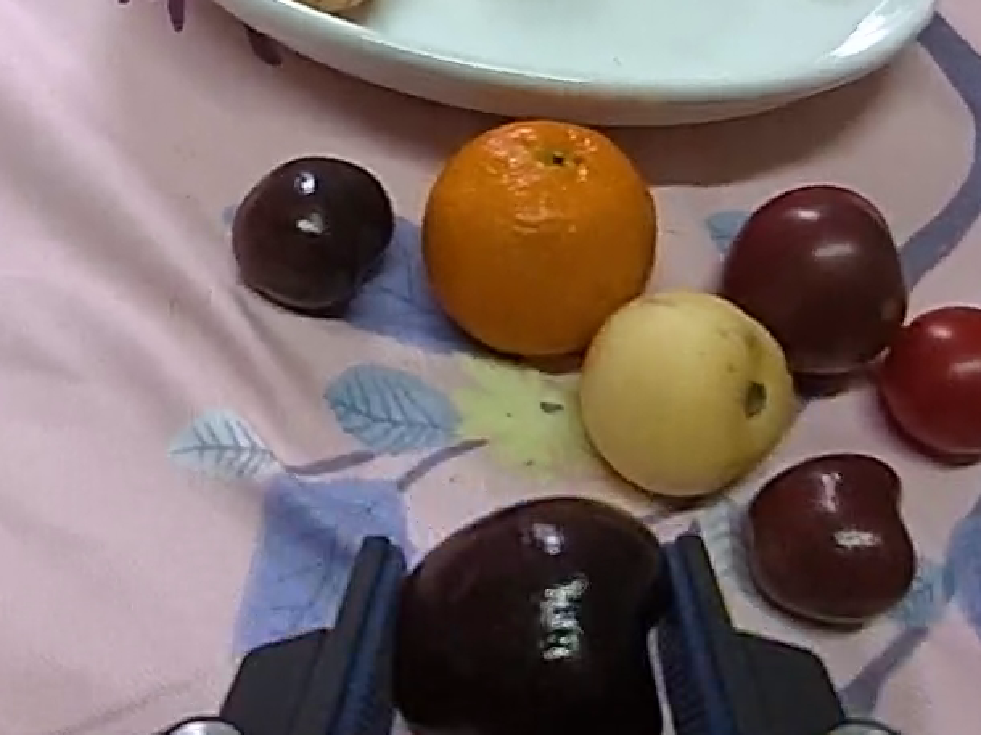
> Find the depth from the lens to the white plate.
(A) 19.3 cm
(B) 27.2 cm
B
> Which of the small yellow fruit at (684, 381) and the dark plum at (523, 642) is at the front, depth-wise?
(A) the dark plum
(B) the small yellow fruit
A
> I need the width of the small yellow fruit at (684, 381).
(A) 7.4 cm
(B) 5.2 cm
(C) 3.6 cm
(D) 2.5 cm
C
